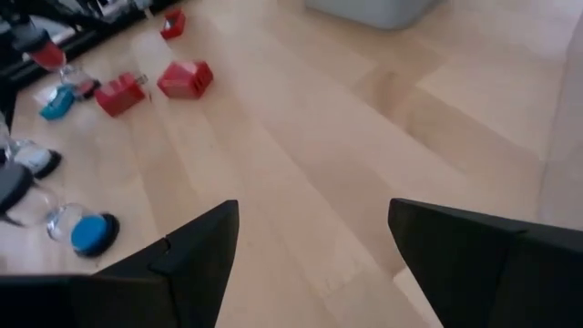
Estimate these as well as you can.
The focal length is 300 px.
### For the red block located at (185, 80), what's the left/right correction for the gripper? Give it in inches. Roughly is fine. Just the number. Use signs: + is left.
6

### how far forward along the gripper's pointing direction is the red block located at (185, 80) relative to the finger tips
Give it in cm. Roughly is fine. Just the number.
29

